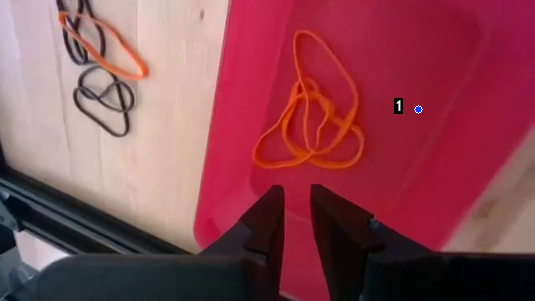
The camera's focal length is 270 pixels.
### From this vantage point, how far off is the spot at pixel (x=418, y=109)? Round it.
Approximately 16 cm.

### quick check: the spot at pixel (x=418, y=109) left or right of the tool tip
Right.

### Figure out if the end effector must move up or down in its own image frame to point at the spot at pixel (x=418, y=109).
Up.

